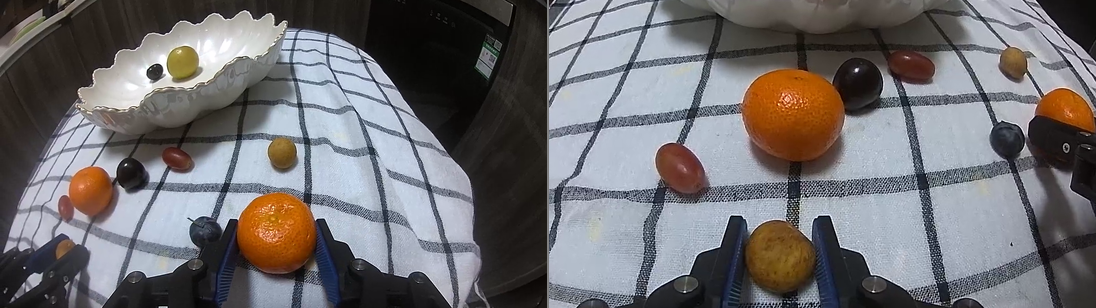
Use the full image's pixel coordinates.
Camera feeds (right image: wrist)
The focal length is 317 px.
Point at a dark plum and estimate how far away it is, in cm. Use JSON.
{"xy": [858, 84], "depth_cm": 15.7}
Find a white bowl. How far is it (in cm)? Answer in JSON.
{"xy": [834, 4], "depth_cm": 15.5}
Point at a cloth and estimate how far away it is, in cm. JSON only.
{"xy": [576, 232], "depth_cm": 12.7}
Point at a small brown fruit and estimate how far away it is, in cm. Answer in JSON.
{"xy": [779, 257], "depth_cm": 10.2}
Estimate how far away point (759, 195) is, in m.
0.139
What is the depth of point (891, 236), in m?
0.124
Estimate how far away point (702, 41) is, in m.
0.216
